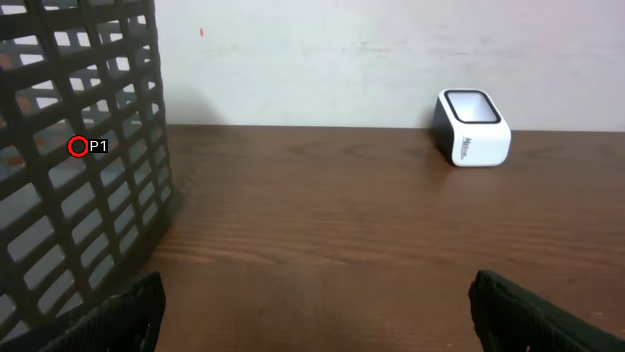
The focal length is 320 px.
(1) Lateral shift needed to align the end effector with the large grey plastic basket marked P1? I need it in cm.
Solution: Left by 14.6 centimetres
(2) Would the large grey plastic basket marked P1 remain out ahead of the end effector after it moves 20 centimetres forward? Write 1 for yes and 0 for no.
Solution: 0
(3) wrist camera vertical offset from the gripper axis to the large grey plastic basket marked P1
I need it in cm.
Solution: Up by 0.3 centimetres
